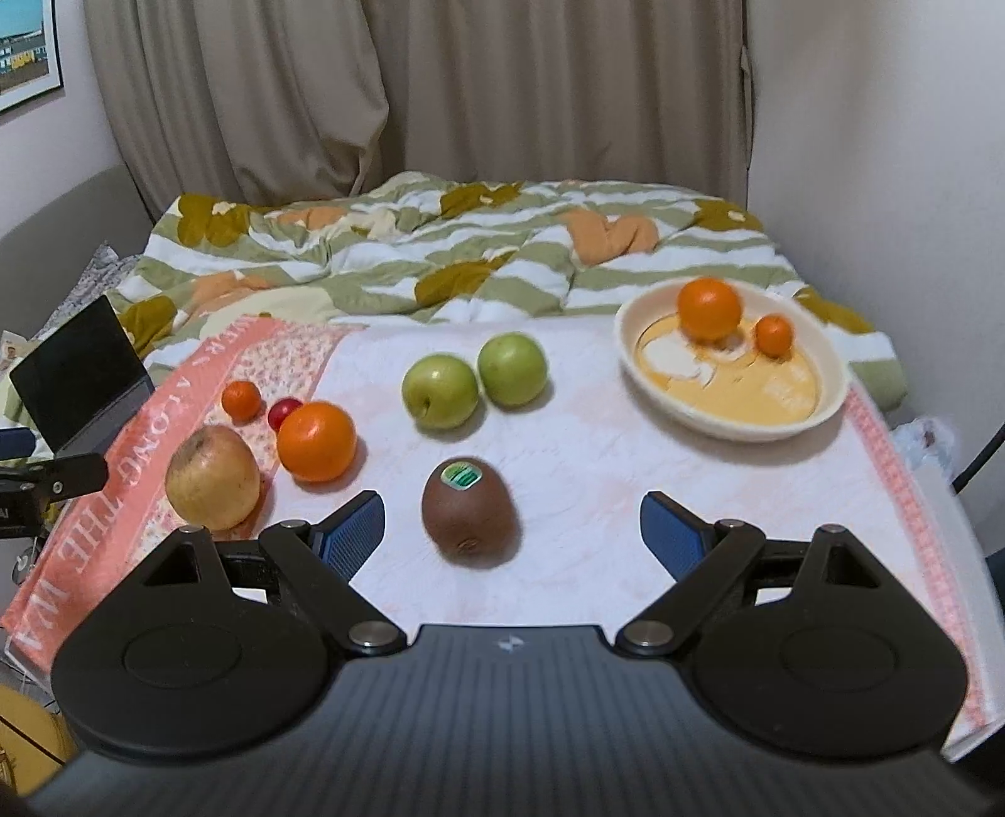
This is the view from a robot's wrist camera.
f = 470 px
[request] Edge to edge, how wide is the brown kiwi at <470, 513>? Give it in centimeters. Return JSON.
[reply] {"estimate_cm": 5.1}
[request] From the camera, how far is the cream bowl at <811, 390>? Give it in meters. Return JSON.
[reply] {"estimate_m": 0.330}
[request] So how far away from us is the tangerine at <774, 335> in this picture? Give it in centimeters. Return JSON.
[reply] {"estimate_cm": 35.5}
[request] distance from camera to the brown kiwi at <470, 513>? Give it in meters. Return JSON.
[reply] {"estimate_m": 0.242}
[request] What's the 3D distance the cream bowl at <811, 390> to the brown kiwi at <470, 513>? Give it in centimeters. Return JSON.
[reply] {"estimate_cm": 29.1}
